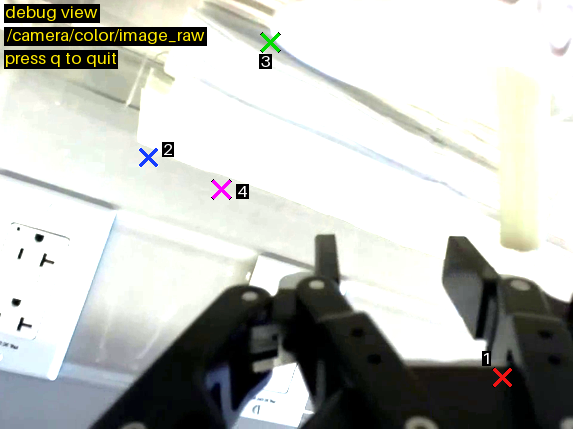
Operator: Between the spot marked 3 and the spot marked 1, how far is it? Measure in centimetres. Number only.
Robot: 14.6
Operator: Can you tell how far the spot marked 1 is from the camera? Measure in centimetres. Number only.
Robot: 8.9
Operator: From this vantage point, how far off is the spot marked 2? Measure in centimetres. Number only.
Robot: 28.6
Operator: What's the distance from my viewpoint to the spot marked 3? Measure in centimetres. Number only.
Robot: 17.9
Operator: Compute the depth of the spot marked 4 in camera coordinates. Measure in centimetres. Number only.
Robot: 29.8
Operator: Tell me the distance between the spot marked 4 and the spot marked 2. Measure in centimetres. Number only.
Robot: 5.0
